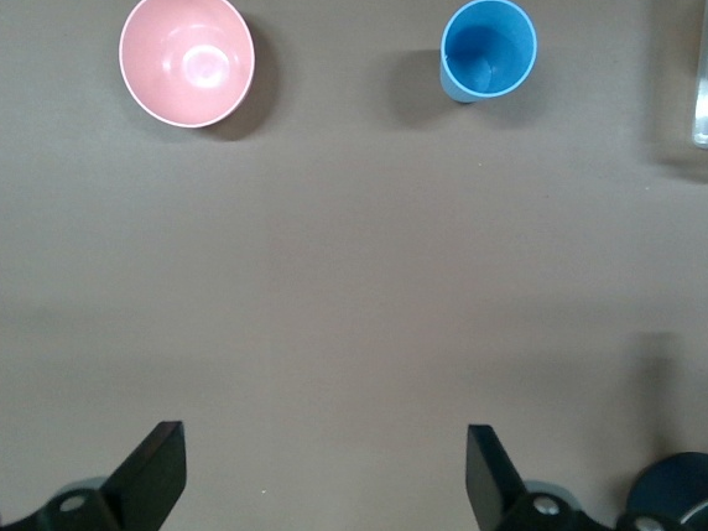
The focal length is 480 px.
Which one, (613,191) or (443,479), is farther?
(443,479)

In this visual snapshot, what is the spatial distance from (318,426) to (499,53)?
467 mm

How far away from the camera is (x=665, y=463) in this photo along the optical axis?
0.565m

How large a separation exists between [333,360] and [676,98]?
0.483 meters

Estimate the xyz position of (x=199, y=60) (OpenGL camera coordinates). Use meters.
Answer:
(-0.168, 0.225, -0.521)

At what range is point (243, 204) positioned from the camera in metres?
0.550

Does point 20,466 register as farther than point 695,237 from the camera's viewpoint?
Yes

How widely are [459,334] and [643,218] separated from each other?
0.245 m

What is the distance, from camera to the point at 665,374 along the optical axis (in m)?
0.558

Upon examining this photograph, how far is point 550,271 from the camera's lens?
0.546m

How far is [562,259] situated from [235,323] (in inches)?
15.26

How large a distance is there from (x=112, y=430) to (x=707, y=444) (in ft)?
2.398

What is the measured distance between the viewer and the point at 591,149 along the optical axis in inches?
20.58

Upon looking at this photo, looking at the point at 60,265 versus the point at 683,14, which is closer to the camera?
the point at 683,14

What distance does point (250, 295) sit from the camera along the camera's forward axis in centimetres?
56.5

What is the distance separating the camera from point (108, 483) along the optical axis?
0.380 feet

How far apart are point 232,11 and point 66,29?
0.674ft

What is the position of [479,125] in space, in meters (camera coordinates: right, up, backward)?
(0.139, 0.155, -0.525)

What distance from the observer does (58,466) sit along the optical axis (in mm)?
612

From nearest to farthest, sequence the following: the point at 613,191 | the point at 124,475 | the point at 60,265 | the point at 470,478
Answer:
the point at 124,475 < the point at 470,478 < the point at 613,191 < the point at 60,265

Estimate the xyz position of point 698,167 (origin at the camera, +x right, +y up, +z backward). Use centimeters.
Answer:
(38.4, 10.9, -52.1)

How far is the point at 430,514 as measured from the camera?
1.968 ft

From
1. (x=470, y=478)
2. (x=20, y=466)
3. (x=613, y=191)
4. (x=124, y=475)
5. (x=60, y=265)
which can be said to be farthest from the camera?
(x=20, y=466)
